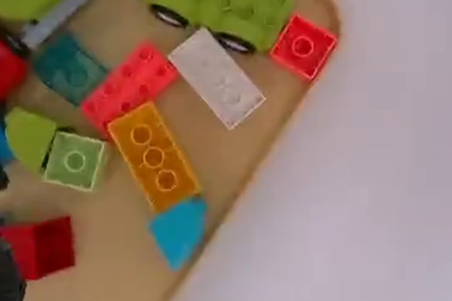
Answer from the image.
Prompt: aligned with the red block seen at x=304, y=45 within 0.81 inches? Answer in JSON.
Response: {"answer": false}

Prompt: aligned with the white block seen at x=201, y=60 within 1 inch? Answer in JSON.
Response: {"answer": false}

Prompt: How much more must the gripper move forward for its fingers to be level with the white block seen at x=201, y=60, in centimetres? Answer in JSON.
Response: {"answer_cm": 21.8}

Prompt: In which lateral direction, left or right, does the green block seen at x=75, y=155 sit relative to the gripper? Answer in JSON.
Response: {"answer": "left"}

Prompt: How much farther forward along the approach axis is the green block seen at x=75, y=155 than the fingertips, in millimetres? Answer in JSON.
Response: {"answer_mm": 175}

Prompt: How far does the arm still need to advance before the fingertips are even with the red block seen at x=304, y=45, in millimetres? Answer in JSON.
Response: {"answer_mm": 218}

